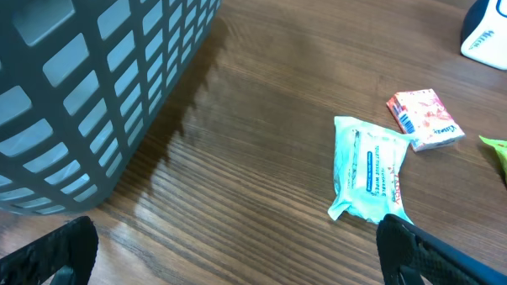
what's the side-to-side gap from the fingers to the teal pack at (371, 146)
136 millimetres right

State the gripper-frame displacement from the fingertips to the grey lattice basket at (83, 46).
72 millimetres left, 53 millimetres up, 60 millimetres forward

How much reach is still needed along the approach axis to get level with the teal pack?
174 millimetres

